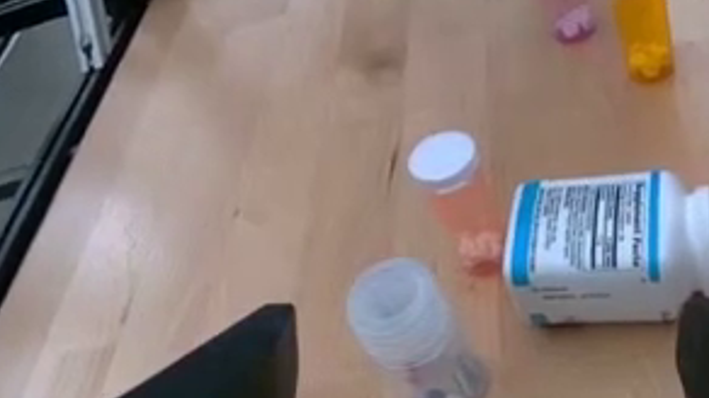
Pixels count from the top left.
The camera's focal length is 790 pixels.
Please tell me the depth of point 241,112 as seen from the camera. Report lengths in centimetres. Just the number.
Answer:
49.6
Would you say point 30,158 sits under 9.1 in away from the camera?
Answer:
nope
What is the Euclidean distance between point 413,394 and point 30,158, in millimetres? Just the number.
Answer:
375
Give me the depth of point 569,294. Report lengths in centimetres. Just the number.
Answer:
27.3
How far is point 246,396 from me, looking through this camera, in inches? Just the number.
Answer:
3.3
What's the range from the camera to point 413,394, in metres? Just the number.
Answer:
0.282
